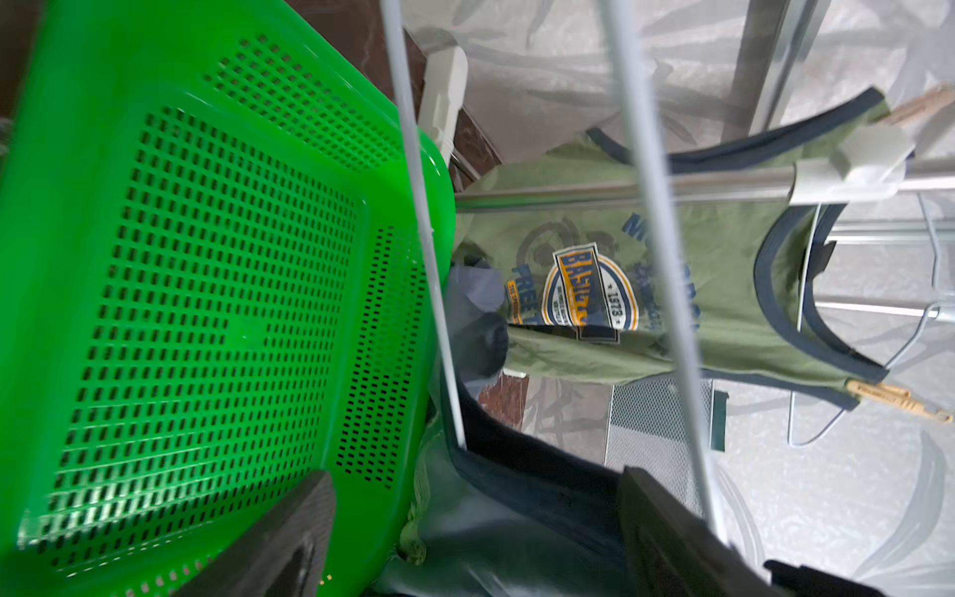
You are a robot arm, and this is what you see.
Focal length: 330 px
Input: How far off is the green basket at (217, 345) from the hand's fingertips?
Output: ~25.6 cm
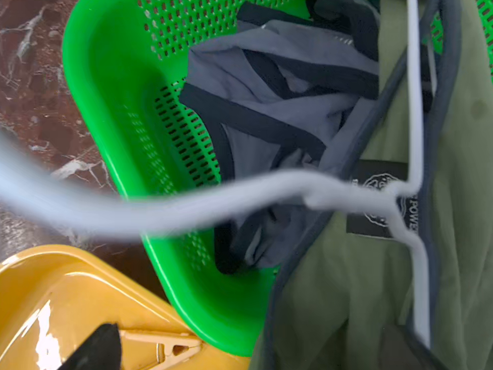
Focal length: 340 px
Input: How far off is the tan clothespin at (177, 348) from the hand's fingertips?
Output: ~20.4 cm
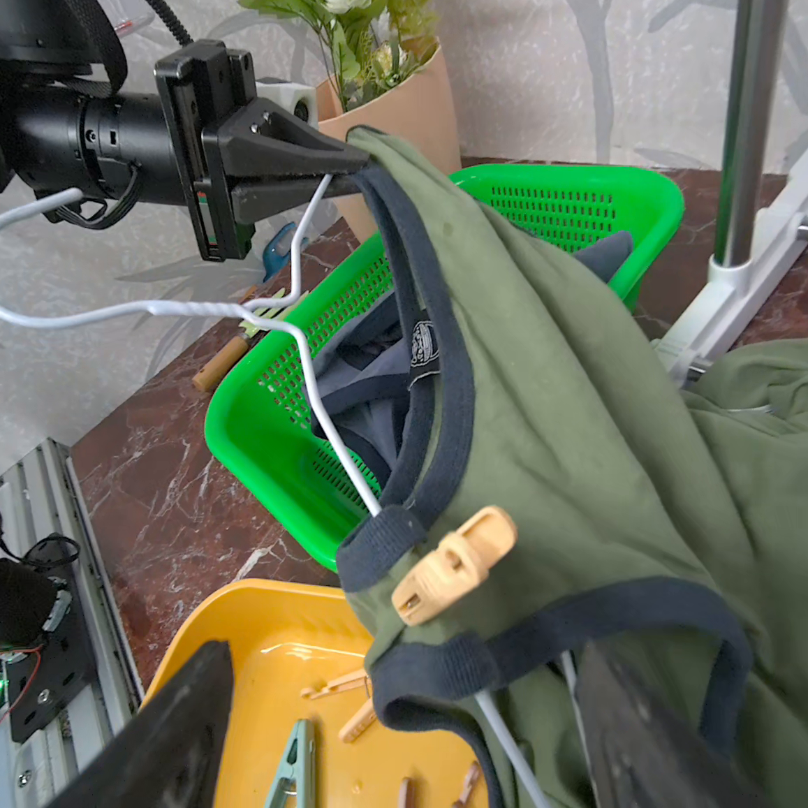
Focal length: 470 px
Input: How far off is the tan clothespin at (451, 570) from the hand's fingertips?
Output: ~3.2 cm
